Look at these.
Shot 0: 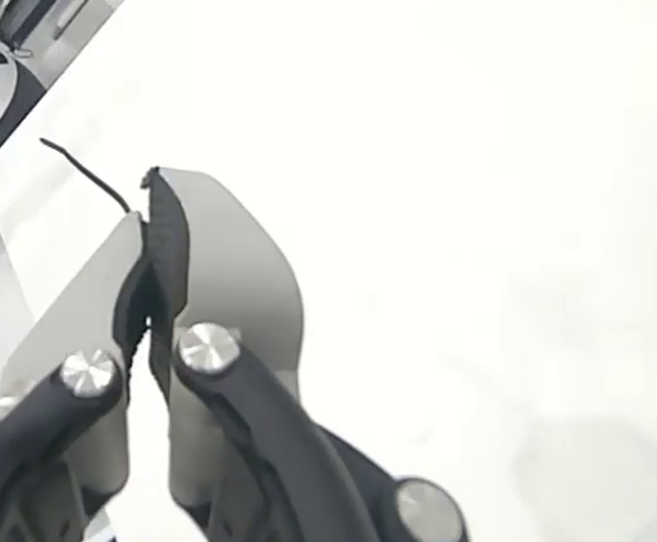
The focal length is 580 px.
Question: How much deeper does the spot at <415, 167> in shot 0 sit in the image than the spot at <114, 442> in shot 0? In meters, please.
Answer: 0.276 metres behind.

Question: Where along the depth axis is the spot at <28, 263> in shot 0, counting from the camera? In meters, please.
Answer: Looks like 0.512 metres.

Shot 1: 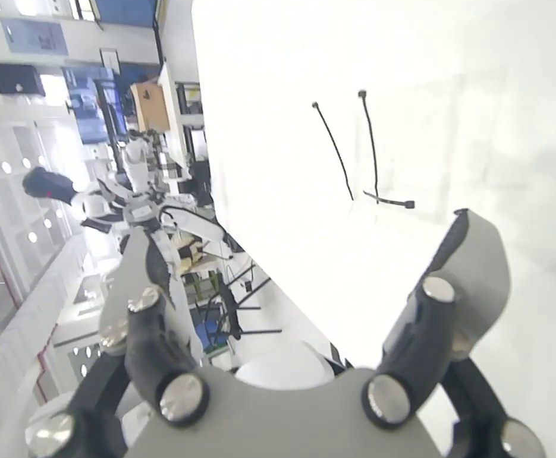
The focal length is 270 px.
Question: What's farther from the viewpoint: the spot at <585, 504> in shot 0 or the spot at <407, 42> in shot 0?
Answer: The spot at <407, 42> in shot 0, I'd say.

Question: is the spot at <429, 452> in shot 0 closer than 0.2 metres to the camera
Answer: no

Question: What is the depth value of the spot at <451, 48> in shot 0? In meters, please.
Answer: About 0.375 metres.

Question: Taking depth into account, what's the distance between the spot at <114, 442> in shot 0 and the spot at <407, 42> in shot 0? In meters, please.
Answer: Roughly 0.368 metres.

